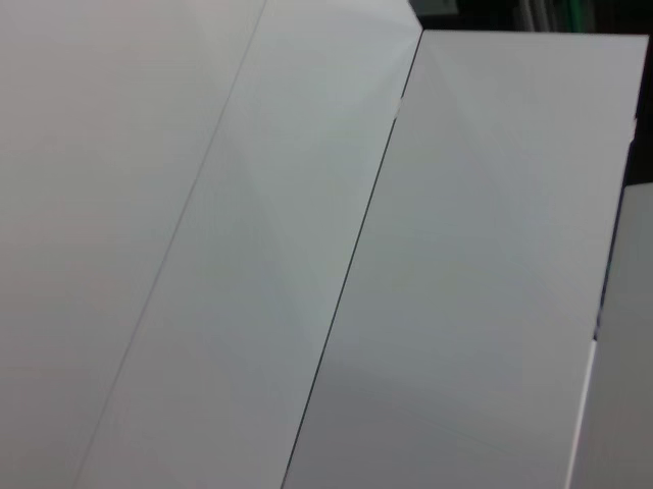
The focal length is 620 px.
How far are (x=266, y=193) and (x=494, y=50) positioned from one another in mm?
561

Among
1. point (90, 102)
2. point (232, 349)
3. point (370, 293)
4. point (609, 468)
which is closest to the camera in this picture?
point (90, 102)

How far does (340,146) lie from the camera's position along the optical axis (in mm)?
956

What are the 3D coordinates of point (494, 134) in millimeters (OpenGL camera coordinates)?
(289, 188, -1037)

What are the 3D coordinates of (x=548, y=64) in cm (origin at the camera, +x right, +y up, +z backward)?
(38.8, 31.2, -106.7)

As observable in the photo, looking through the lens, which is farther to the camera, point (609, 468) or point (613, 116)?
point (609, 468)

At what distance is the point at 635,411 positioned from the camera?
135.8 centimetres

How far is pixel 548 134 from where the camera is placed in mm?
1009

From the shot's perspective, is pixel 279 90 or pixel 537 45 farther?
pixel 537 45

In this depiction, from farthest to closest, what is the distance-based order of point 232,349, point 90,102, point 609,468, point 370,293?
point 609,468 > point 370,293 > point 232,349 > point 90,102

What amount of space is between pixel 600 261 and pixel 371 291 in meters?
0.334

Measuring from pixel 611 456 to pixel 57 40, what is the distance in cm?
127.8

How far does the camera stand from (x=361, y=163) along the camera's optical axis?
40.01 inches

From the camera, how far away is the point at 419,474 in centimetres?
84.4

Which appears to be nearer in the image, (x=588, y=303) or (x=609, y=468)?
(x=588, y=303)

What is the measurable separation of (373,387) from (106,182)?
0.502m

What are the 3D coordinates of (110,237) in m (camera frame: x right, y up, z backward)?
(-0.201, 0.009, -0.601)

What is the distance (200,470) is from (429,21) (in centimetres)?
272.7

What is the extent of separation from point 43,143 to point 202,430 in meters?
0.370

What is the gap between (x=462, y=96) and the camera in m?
1.088

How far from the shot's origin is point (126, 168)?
2.004 ft

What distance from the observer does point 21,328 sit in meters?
0.529

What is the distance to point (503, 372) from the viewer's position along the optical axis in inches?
34.45
